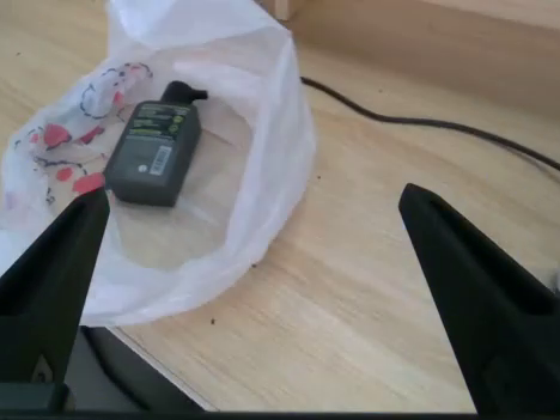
Give me the width of the white barcode scanner at x=148, y=165, please. Give it in inches. Tell me briefly.
Answer: Probably around 2.7 in.
how far apart the bag at x=180, y=250 and the white barcode scanner at x=148, y=165
Give it in inches. Tell me briefly.
Answer: It's about 3.1 in.
